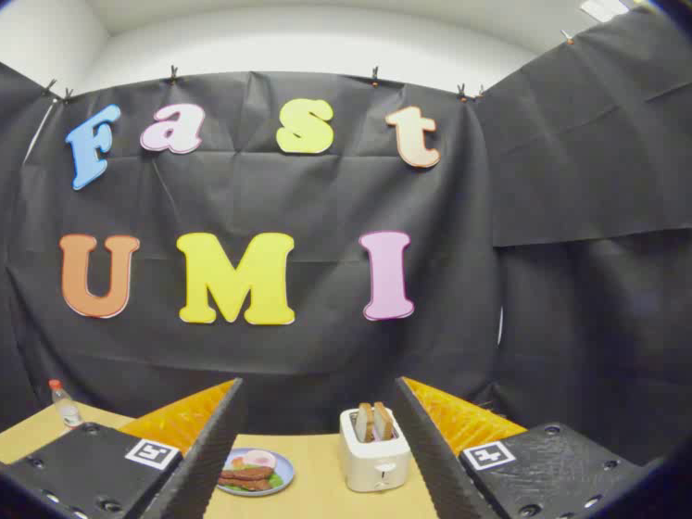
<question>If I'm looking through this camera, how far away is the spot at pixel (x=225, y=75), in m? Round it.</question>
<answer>0.86 metres</answer>
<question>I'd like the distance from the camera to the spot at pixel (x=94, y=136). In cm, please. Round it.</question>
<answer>73 centimetres</answer>
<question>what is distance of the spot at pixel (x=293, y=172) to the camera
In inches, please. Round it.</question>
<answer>34 inches</answer>
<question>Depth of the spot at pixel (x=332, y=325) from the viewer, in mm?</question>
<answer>838 millimetres</answer>
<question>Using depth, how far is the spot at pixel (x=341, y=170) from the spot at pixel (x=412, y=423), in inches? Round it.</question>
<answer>35 inches</answer>
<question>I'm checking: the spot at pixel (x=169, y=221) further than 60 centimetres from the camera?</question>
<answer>yes</answer>
